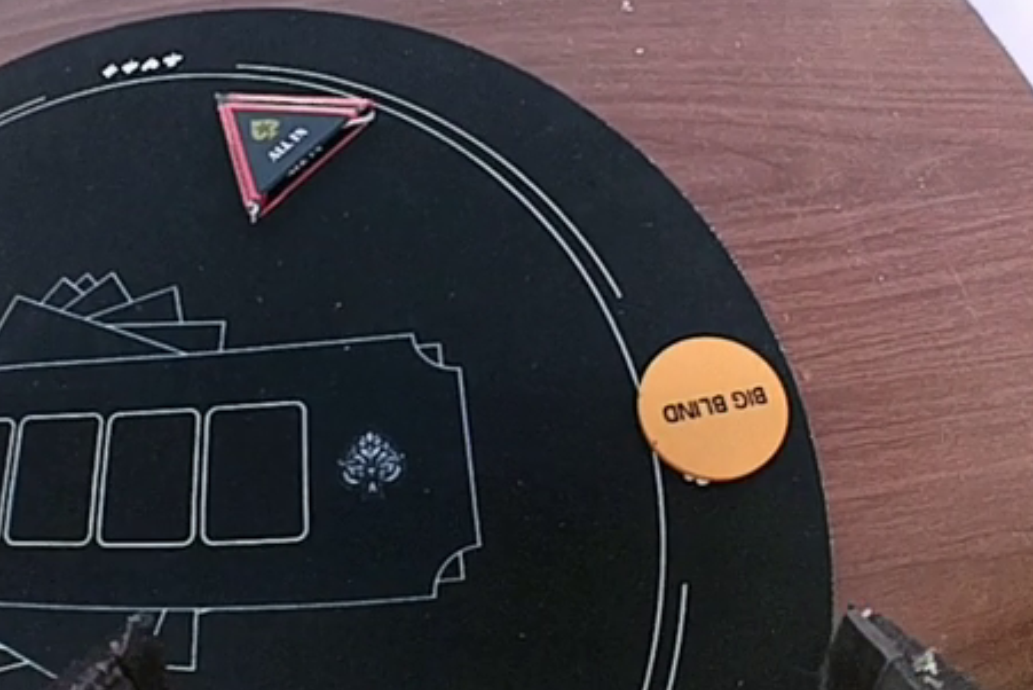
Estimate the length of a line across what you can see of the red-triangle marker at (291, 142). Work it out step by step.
Real span ≈ 5.8 cm
Endpoints: (233, 159), (372, 119)
Span in pixels = √((372 − 233)² + (159 − 119)²) = 145 px
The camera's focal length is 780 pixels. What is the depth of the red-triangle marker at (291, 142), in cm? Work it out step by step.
Distance from the camera = focal length × real span ÷ span in pixels = 780 × 5.8 ÷ 145 = 31.2 cm
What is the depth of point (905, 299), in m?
0.261
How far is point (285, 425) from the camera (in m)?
0.233
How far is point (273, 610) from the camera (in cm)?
19.9
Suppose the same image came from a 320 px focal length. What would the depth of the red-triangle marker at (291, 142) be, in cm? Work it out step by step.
Distance from the camera = focal length × real span ÷ span in pixels = 320 × 5.8 ÷ 145 = 12.8 cm
